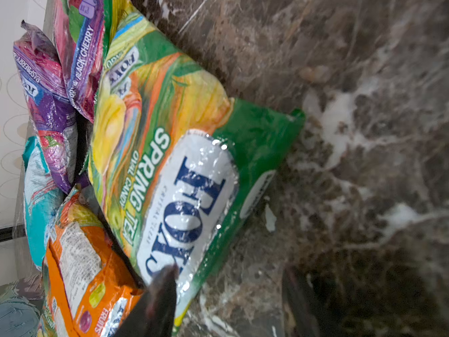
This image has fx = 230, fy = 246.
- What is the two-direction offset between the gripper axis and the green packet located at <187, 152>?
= left 1.5 centimeters, up 4.5 centimeters
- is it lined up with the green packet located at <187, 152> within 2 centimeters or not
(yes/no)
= no
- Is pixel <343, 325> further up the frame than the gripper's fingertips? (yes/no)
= no
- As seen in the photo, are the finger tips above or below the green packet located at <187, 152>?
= below
